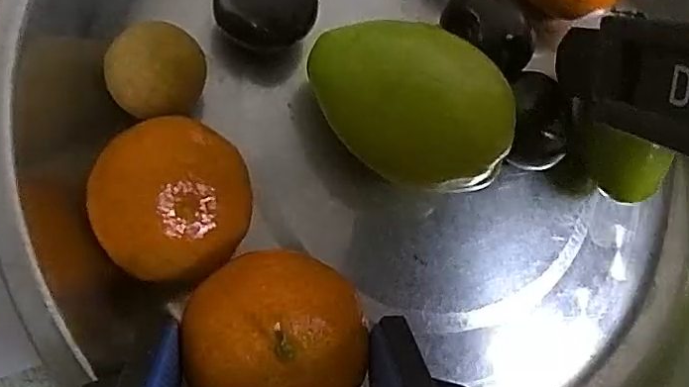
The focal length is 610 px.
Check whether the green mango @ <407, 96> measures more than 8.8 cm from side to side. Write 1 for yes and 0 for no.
0
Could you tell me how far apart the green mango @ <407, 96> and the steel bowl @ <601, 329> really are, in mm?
My estimate is 100 mm.
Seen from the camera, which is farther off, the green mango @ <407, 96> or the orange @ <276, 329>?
The green mango, by depth.
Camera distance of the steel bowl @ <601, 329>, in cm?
Around 16.2 cm.
